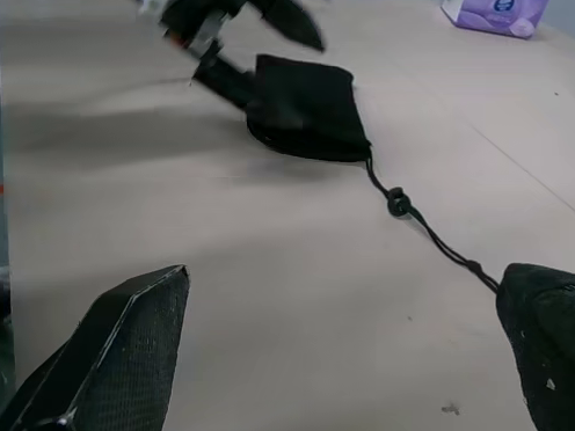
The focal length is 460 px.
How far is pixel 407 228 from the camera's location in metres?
0.31

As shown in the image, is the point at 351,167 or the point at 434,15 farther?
the point at 434,15

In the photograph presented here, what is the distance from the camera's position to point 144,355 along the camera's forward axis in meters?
0.07

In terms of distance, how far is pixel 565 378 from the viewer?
70mm

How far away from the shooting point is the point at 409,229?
30.6 centimetres

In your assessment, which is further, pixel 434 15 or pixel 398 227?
pixel 434 15

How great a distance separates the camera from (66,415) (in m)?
0.06

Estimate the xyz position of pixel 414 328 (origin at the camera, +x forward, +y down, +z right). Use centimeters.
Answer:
(23.9, 6.0, 6.8)

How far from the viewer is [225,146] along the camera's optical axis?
0.35 meters

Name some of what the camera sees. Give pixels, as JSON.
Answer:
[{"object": "pouch", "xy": [310, 107]}]

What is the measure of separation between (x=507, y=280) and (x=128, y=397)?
0.08m

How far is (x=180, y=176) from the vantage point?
31.3 cm

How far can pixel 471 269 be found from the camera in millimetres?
282

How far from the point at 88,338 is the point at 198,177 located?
25.4cm

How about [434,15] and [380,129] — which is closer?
[380,129]

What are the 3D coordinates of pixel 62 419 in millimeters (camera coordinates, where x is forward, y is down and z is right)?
(54, 25, -27)

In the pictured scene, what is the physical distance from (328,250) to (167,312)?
0.651 feet

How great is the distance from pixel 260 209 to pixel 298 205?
2.7 cm
